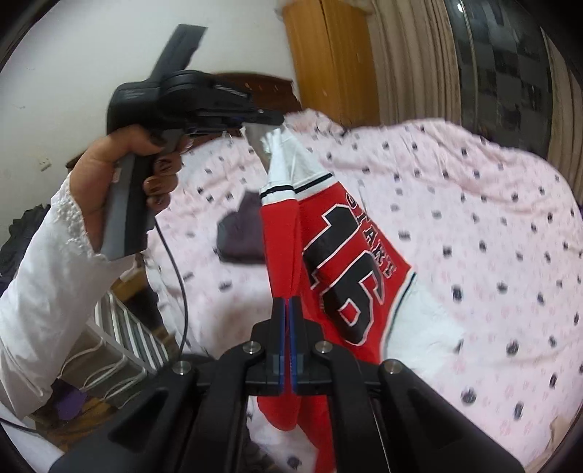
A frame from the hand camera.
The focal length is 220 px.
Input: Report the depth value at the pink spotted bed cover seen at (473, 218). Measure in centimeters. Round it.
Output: about 47 centimeters
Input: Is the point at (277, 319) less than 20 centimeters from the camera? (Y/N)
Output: Y
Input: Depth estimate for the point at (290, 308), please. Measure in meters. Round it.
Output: about 0.11 meters
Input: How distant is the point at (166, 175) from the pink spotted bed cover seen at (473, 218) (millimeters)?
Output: about 714 millimeters
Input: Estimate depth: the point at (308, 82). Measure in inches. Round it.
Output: about 57 inches
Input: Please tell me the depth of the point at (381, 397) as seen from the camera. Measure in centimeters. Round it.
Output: about 6 centimeters
